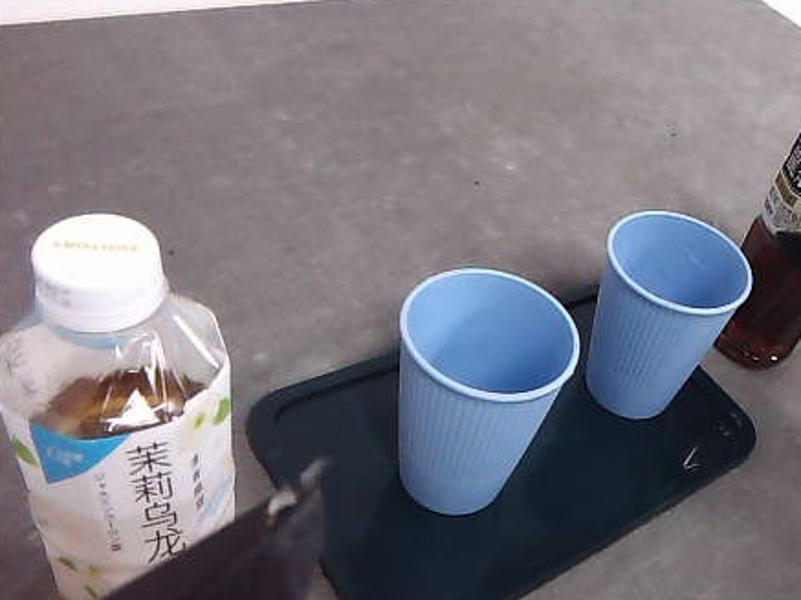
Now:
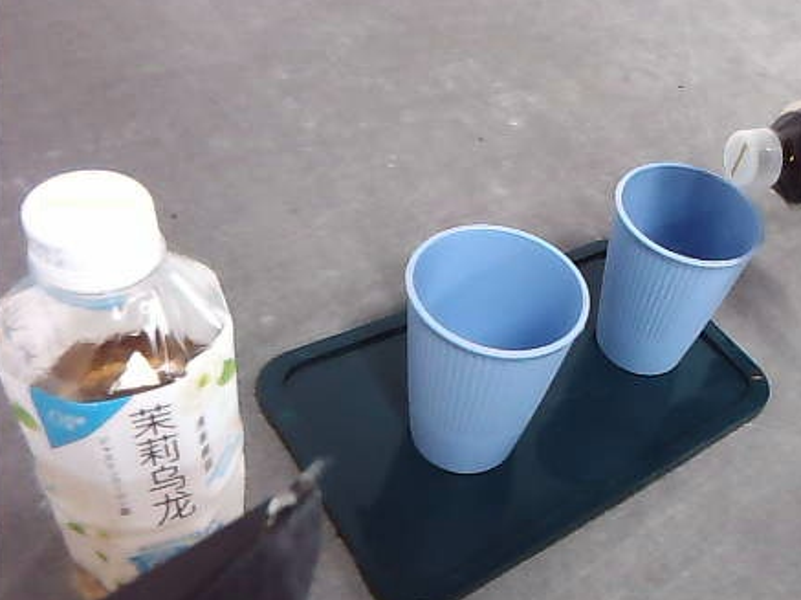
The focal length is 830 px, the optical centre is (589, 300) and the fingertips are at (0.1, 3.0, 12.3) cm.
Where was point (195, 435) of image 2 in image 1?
[189, 473]
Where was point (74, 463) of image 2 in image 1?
[69, 498]
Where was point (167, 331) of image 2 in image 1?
[167, 370]
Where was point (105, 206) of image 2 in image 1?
[114, 250]
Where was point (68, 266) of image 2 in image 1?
[75, 307]
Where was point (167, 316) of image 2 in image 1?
[167, 356]
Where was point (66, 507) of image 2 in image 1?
[58, 541]
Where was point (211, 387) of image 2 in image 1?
[207, 426]
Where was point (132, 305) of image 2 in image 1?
[134, 345]
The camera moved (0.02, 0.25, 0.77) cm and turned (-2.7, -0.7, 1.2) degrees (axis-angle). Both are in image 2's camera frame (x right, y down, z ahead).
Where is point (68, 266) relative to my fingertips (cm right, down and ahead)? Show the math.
Same point in image 1: (75, 307)
Lens distortion: small, but the shift is too small to rely on once the turn is undone
Estimated depth ~ 21.2 cm
Right of the camera = (x - centre x) * depth / focal length = (68 - 589) * 21.2 / 830 = -13.3 cm
Down from the camera = (y - centre y) * depth / focal length = (266 - 300) * 21.2 / 830 = -0.9 cm
Offset = (right, down, depth) - fingertips = (-13.3, -0.9, 21.2) - (0.1, 3.0, 12.3) = (-13.4, -3.9, 8.9) cm
Between the fingers? no
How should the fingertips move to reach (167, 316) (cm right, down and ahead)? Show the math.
Same point in image 1: (167, 356)
Lens distortion: small
With the camera's turn undone = (167, 356) rotated by (2.7, 0.7, -1.2) degrees = (181, 325)
Disparity in x = 181 - 167 = 14 px
Pixels from centre = 181 - 589 = -408 px
Depth = (focal length * move right - pixels from centre * move ahead) / disparity = (830 * 0.02 - (-408) * 0.77) / 14 = (16.6 - (-314.16)) / 14 = 330.76 / 14 = 23.6 cm
Right of the camera = (x - centre x) * depth / focal length = (167 - 589) * 23.6 / 830 = -12.0 cm
Down from the camera = (y - centre y) * depth / focal length = (316 - 300) * 23.6 / 830 = 0.5 cm
Offset = (right, down, depth) - fingertips = (-12.0, 0.5, 23.6) - (0.1, 3.0, 12.3) = (-12.1, -2.5, 11.3) cm
Between the fingers? no
